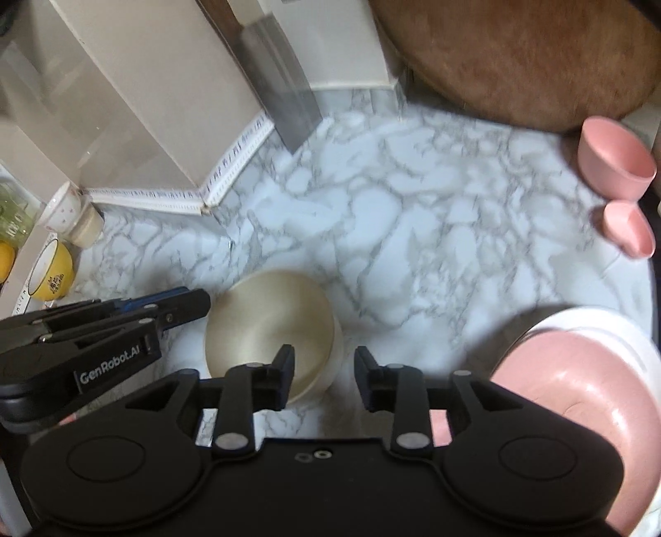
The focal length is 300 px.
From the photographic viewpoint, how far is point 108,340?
9.8 centimetres

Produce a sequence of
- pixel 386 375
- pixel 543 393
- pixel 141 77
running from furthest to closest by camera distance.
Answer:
pixel 141 77
pixel 543 393
pixel 386 375

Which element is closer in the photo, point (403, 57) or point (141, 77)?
point (141, 77)

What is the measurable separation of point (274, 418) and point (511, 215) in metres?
0.303

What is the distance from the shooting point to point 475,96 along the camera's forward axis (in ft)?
0.995

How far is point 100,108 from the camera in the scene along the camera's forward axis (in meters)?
0.216

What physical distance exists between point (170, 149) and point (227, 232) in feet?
0.409

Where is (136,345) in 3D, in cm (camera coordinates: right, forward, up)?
(-8.1, 11.3, -2.8)

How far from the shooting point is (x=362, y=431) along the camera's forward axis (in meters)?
0.223

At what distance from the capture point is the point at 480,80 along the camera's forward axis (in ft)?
0.915

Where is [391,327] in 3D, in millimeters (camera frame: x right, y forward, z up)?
(58, 258, -40)

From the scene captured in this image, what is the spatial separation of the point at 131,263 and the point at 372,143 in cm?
40.1

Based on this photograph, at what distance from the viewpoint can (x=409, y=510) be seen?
3.9cm

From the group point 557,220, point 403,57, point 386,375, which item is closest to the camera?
point 386,375

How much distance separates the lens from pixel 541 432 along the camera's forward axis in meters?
0.050

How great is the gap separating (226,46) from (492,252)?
0.368 metres

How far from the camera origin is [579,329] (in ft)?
0.574

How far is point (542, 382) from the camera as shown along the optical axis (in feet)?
0.564

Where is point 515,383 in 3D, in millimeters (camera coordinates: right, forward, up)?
(130, 170, -70)

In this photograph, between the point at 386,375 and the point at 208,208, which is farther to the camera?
the point at 208,208

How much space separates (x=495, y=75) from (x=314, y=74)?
252 mm

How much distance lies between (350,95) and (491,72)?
0.202 meters

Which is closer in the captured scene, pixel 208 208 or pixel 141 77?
pixel 141 77
